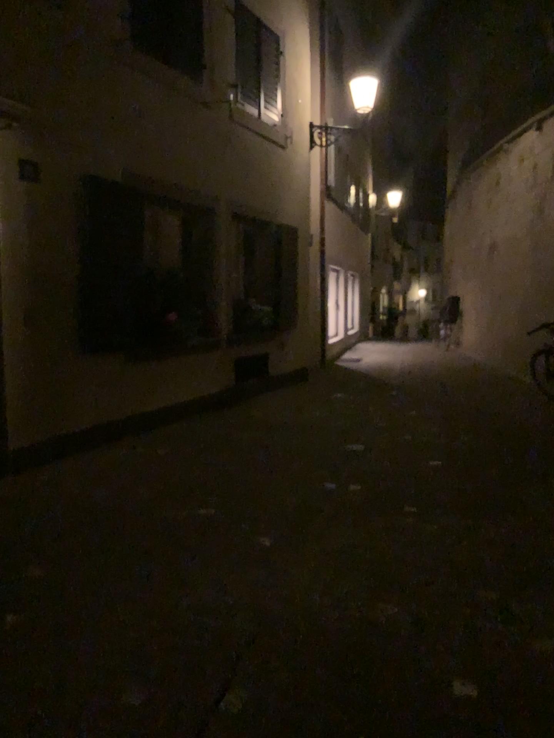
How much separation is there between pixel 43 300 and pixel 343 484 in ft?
9.14

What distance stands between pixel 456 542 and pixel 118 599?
6.37ft

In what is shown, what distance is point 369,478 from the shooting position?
497 cm

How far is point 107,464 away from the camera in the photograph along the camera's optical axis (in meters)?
4.93

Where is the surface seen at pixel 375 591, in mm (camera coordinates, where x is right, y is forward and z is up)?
(498, 3121, -1156)

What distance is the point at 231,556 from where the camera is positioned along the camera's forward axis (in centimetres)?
352

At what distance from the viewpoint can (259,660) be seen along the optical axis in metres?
2.58

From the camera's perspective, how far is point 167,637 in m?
2.72

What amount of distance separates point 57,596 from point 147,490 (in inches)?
58.2

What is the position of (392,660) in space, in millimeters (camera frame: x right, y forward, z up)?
(477, 2541, -1224)

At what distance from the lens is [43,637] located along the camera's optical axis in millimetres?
2670

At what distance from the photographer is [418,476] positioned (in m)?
4.97

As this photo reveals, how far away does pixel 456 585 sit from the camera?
3.15m

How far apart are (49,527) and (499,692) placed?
2634 millimetres

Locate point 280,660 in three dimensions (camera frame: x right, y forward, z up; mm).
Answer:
(17, 2576, -1241)

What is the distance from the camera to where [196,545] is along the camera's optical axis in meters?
3.64

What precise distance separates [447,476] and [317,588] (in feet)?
6.93
